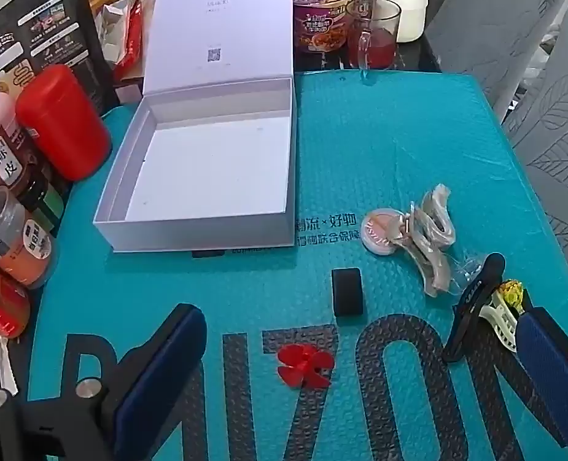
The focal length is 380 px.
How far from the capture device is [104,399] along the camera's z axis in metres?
0.07

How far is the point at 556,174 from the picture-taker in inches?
17.61

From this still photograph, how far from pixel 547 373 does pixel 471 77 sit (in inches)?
21.63

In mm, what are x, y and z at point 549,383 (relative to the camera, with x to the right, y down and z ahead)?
(64, 41, 72)

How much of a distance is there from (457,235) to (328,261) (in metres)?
0.14

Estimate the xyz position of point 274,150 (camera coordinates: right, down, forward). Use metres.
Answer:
(-0.013, -0.103, 0.479)

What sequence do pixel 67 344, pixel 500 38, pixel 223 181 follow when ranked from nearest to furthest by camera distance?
pixel 67 344 < pixel 223 181 < pixel 500 38

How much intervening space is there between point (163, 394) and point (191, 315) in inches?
0.99

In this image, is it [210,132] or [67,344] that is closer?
[67,344]

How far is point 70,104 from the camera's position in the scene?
43.8 centimetres

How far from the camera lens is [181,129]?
20.80 inches

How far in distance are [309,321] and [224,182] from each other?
205mm

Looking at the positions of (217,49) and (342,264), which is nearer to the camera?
(342,264)

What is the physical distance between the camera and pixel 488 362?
0.30 meters

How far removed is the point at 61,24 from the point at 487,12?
0.86 m

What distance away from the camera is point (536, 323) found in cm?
8.4

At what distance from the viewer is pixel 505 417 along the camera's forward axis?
10.39 inches

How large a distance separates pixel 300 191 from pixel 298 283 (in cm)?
11.7

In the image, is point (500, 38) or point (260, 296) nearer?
point (260, 296)

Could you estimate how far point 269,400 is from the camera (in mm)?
317

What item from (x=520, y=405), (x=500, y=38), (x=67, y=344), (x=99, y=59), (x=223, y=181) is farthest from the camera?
(x=500, y=38)

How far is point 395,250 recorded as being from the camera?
375 mm

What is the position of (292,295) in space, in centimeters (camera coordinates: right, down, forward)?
(0.7, 6.5, 37.2)
